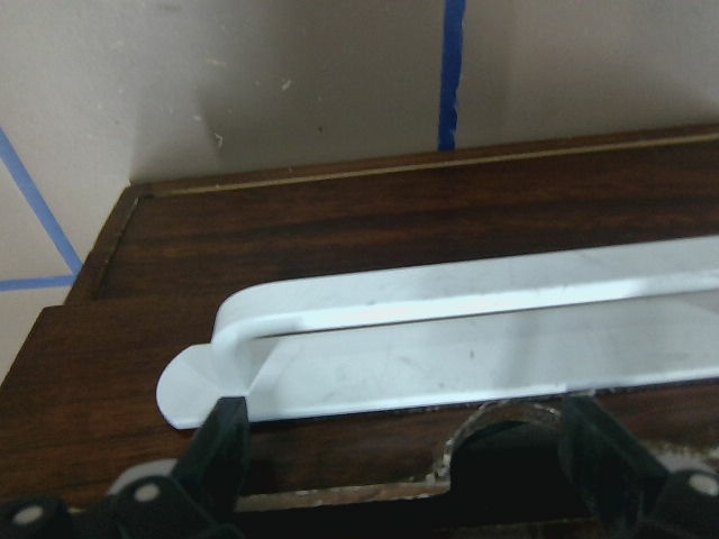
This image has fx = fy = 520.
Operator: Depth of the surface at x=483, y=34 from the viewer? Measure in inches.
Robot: 9.8 in
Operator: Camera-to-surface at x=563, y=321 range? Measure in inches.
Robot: 6.0 in
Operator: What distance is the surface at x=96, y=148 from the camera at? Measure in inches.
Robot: 11.1 in
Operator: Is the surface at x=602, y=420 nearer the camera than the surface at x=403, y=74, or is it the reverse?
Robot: The surface at x=602, y=420
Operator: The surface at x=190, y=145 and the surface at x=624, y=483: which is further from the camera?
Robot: The surface at x=190, y=145
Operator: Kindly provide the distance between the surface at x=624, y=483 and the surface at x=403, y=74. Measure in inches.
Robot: 8.3 in
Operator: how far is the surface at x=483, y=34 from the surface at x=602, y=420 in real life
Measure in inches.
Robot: 7.7 in
